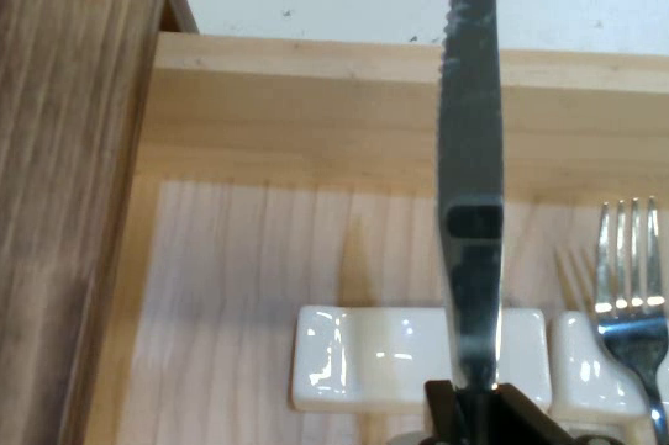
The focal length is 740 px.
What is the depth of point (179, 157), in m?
0.343
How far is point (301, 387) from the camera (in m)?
0.307
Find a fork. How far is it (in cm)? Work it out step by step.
Location: (631, 317)
Endpoints: (598, 331), (665, 324)
Apparent span = √((665 − 598)² + (331 − 324)²) = 67 px
Real span ≈ 2.6 cm
Depth = focal length × real span / apparent span = 740 × 2.6 / 67 = 28.7 cm
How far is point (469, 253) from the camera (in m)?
0.170
